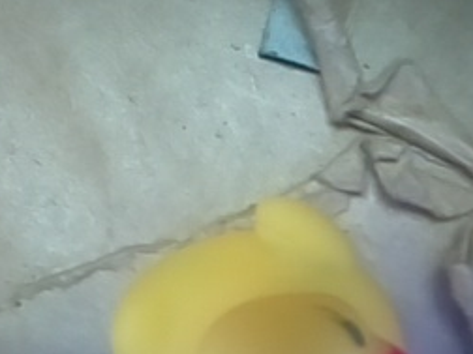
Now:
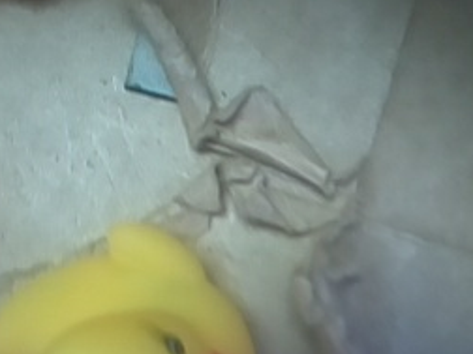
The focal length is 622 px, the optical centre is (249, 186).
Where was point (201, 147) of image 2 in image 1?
[341, 121]
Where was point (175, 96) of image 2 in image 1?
[316, 66]
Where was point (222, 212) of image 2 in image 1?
[362, 192]
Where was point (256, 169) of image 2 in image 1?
[403, 147]
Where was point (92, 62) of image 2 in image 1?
[223, 26]
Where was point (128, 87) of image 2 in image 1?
[262, 54]
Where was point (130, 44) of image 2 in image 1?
[265, 9]
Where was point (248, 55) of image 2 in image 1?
[394, 25]
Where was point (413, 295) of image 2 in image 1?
out of view
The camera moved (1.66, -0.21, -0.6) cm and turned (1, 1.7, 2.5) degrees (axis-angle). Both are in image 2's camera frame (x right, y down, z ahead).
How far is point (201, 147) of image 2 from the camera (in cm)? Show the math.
Match in image 1: (341, 121)
Lens distortion: small
Corrected for the turn = (341, 121) rotated by (-1, -1.7, -2.5) degrees = (319, 129)
Disparity in x = 319 - 201 = 118 px
Pixels from centre = 319 - 249 = 70 px
Depth = (focal length * move right - pixels from centre * move ahead) / disparity = (622 * 1.66 - 70 * (-0.6)) / 118 = (1032.52 - (-42)) / 118 = 1074.52 / 118 = 9.1 cm
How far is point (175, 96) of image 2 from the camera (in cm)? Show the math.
Match in image 1: (316, 66)
Lens distortion: small
Corrected for the turn = (316, 66) rotated by (-1, -1.7, -2.5) degrees = (292, 75)
Disparity in x = 292 - 175 = 117 px
Pixels from centre = 292 - 249 = 43 px
Depth = (focal length * move right - pixels from centre * move ahead) / disparity = (622 * 1.66 - 43 * (-0.6)) / 117 = (1032.52 - (-25.8)) / 117 = 1058.32 / 117 = 9.0 cm
